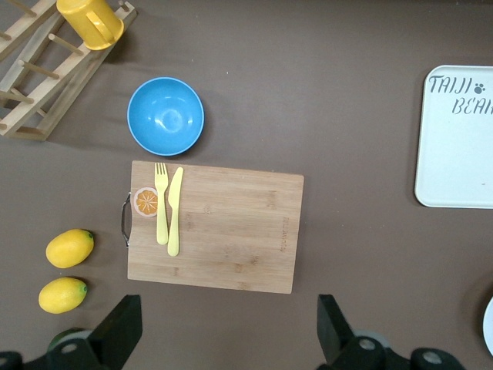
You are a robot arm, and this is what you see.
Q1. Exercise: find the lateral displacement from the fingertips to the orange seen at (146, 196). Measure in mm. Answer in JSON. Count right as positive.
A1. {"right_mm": -185}

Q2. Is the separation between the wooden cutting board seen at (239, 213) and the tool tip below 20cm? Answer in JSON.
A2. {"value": false}

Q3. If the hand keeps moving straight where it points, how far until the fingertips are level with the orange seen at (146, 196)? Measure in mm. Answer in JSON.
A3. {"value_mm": 405}

